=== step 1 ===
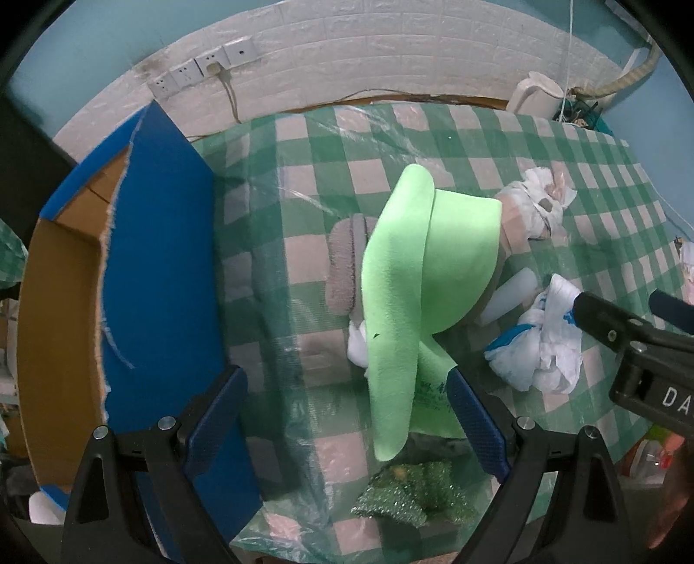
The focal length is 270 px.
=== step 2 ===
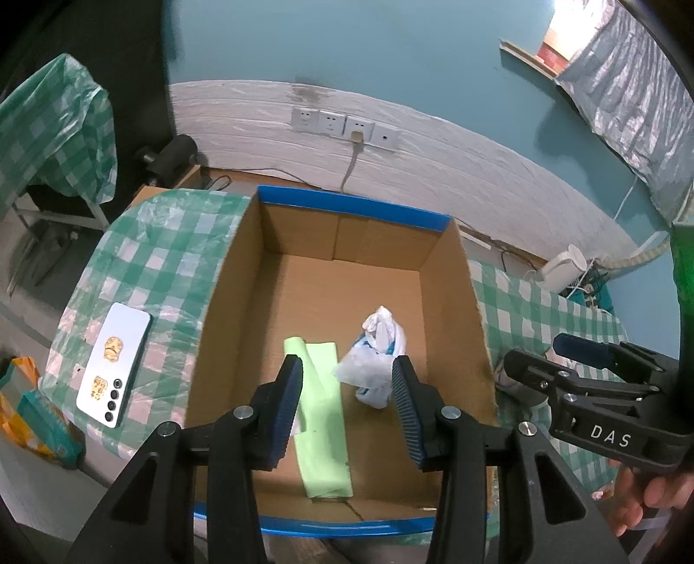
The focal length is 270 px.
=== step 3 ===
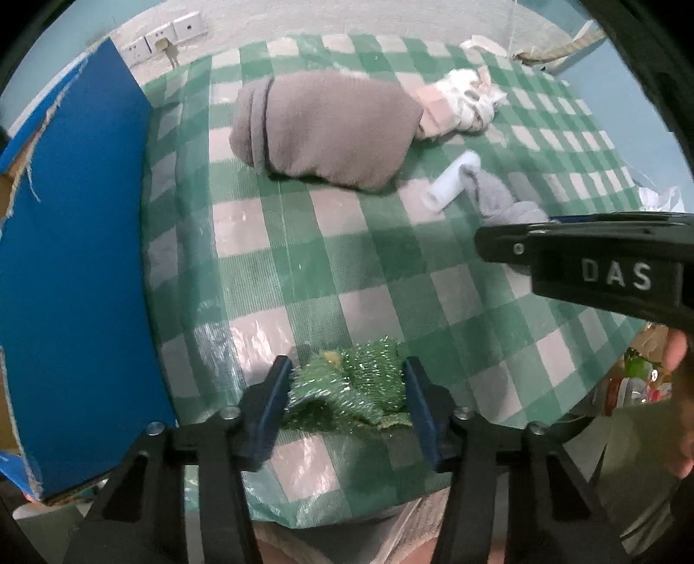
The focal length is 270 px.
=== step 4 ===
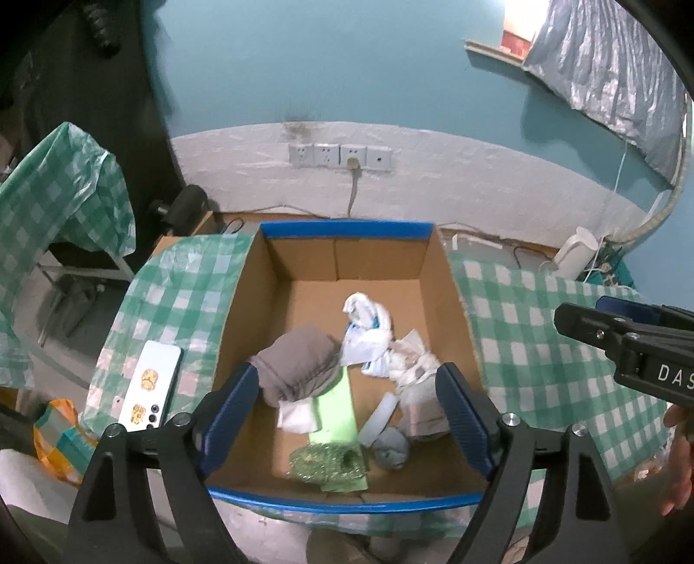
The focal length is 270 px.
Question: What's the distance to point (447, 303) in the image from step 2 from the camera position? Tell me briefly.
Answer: Somewhere near 10.7 inches.

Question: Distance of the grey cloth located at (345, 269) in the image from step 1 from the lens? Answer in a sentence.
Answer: The grey cloth located at (345, 269) in the image from step 1 sits about 5.0 inches away.

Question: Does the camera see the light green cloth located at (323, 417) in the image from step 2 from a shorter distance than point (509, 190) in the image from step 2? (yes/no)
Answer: yes

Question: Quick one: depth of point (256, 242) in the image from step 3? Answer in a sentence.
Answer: That's 5.5 inches.

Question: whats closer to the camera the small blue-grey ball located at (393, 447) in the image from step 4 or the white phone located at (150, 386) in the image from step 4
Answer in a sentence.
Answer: The small blue-grey ball is nearer the lens.

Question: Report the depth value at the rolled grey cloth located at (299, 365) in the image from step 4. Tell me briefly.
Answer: Somewhere near 10.1 inches.

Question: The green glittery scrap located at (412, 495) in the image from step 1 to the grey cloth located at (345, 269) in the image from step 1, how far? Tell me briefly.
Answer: Looks like 5.7 inches.

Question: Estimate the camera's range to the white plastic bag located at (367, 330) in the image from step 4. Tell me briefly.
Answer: Looks like 12.2 inches.

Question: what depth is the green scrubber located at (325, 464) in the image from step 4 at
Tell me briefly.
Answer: 8.2 inches from the camera.

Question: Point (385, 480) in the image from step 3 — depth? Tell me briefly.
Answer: 4.7 inches.

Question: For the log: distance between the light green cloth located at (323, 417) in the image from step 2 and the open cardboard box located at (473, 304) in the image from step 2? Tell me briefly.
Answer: Roughly 7.2 inches in a straight line.

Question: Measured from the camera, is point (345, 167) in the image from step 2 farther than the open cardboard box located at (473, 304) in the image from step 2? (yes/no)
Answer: yes

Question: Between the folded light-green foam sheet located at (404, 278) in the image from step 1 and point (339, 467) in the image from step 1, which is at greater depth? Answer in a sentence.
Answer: Point (339, 467) in the image from step 1 is further away.

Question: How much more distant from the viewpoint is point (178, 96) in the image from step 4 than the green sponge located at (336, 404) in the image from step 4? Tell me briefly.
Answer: 12.2 inches, approximately.

